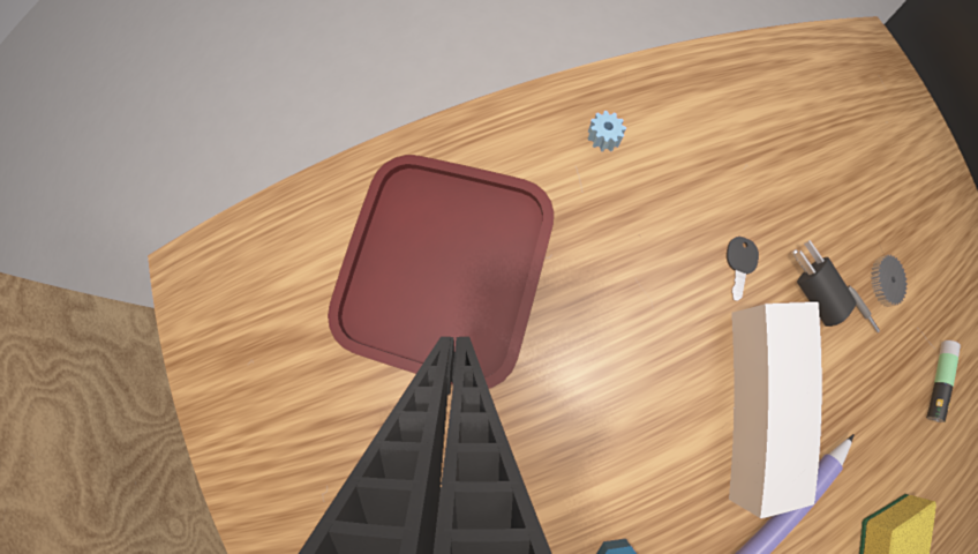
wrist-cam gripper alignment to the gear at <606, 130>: 9.1 cm right, 7.2 cm up
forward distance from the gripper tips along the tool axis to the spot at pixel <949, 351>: 3.5 cm
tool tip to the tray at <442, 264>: 11.4 cm
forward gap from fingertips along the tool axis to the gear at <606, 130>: 14.3 cm
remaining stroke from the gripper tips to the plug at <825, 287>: 6.9 cm
